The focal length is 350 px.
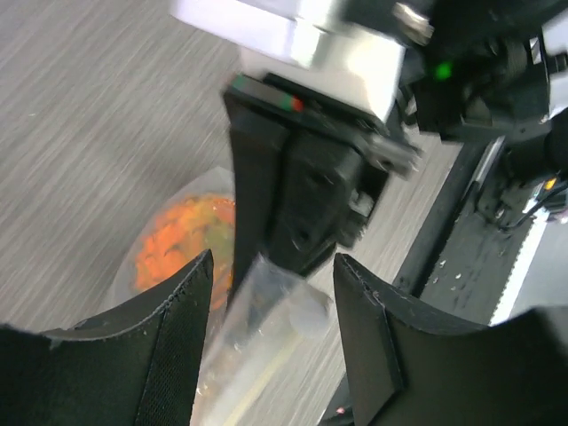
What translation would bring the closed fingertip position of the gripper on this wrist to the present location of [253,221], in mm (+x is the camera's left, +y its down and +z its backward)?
(11, -15, -7)

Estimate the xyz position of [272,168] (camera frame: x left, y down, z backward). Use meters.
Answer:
(0.005, -0.018, -0.133)

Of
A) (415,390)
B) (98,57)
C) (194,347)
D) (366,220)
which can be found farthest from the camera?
(98,57)

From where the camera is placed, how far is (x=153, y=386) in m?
0.075

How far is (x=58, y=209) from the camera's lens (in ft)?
1.144

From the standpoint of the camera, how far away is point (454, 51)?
0.155 metres

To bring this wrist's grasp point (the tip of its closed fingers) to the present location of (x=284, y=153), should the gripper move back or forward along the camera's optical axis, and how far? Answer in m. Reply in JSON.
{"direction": "back", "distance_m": 0.020}

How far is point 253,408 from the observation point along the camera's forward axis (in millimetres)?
372

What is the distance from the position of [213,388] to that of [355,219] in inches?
4.04

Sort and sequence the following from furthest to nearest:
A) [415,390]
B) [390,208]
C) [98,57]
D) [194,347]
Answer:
[390,208], [98,57], [194,347], [415,390]

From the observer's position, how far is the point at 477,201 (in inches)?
18.58

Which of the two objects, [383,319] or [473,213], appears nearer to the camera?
[383,319]

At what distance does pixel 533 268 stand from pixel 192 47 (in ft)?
1.781

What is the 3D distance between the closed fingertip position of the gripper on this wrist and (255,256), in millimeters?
17

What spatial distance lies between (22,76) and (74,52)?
2.25 inches

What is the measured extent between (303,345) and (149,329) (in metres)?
0.348

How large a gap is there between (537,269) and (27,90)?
672 mm

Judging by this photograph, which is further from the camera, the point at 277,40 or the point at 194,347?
the point at 194,347

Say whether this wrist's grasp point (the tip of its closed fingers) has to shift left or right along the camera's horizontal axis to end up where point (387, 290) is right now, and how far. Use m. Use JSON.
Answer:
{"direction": "right", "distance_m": 0.033}

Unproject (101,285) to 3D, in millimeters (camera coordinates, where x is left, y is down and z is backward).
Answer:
(185, 71, -350)

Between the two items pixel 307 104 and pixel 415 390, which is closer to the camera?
pixel 415 390

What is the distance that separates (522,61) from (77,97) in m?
0.395

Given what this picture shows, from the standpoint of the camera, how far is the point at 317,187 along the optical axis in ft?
0.424

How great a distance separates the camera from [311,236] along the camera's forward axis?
14.7 centimetres

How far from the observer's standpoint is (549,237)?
1.653 ft

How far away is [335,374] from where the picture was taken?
1.311ft

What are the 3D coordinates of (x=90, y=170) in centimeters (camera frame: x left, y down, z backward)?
(20.3, -4.6, -36.1)
